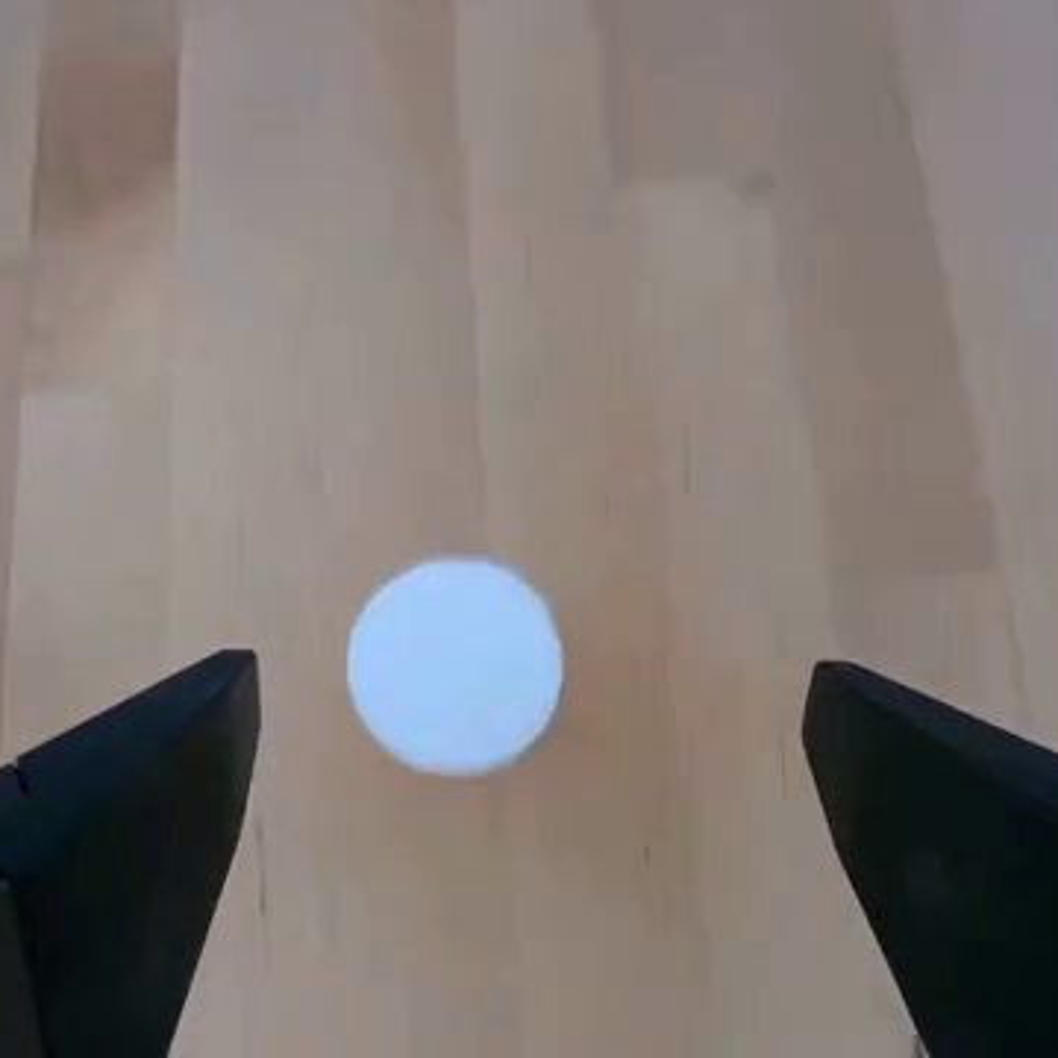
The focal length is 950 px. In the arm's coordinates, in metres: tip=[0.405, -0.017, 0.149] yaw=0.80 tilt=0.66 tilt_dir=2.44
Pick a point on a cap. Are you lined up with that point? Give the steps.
Cap: pixel (456, 662)
Where the gripper would land if lowered vertically: (521, 782)
Gap right in the picture ≈ -0.014 m
Gap up in the picture ≈ 0.020 m
Picture right, in the arm's axes = (cos(yaw), sin(yaw)) = (cos(0.80), sin(0.80)) = (0.697, 0.717)
Picture up, in the arm's axes = (-sin(yaw), cos(yaw)) = (-0.717, 0.697)
Move = gap right × picture right + gap up × picture up = -0.014 × (0.697, 0.717) + 0.020 × (-0.717, 0.697) = (-0.024, 0.004) m
New position = tip + move = (0.405, -0.017) + (-0.024, 0.004) = (0.381, -0.013) m
Distance to move = √((-0.024)² + 0.004²) = 0.024 m
Lined up (within 0.02 m)? 0.024 ≥ 0.02, so no
